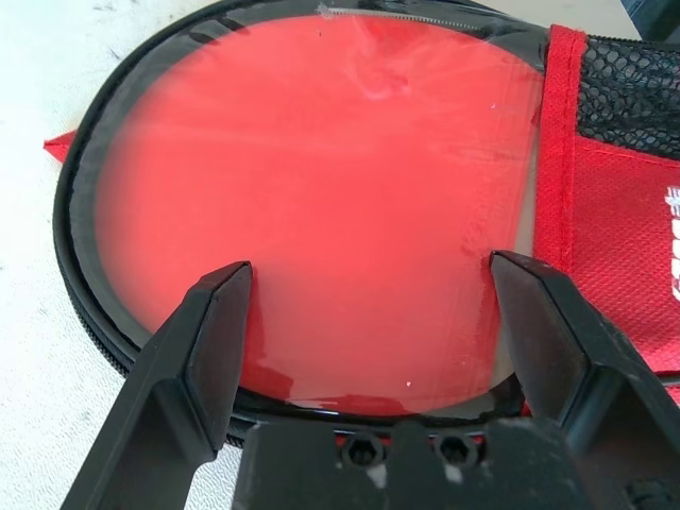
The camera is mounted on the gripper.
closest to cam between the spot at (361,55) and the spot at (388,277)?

the spot at (388,277)

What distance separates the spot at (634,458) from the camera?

6.6 cm

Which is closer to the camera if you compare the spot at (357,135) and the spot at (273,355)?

the spot at (273,355)

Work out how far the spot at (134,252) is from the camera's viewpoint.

13.6 cm

